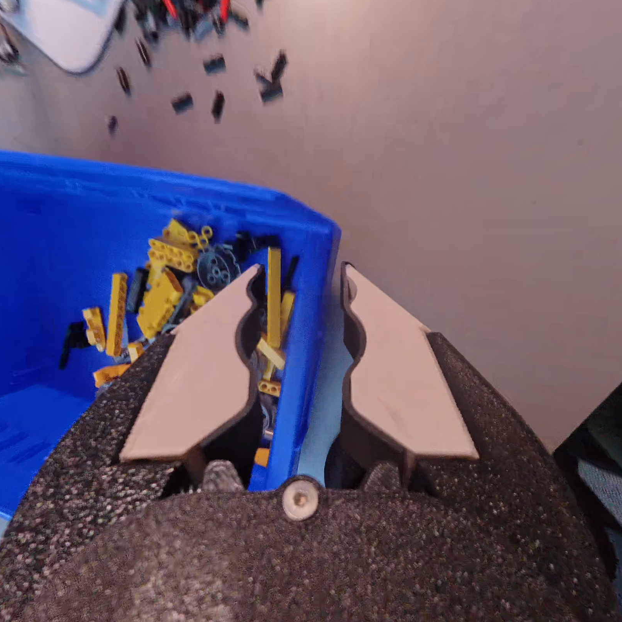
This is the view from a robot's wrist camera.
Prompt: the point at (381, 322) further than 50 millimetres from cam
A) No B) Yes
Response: B

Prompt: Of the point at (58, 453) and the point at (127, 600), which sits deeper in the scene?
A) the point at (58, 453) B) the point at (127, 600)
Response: A

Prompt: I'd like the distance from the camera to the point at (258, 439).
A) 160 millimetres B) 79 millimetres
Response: B

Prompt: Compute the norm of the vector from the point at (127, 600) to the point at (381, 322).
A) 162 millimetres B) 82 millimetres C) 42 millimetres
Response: B

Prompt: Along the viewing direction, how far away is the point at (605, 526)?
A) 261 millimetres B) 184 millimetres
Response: A

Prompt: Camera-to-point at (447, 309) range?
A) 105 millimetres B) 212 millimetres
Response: B

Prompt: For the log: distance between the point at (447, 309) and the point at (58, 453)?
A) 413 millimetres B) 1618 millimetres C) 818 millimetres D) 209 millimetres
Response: D

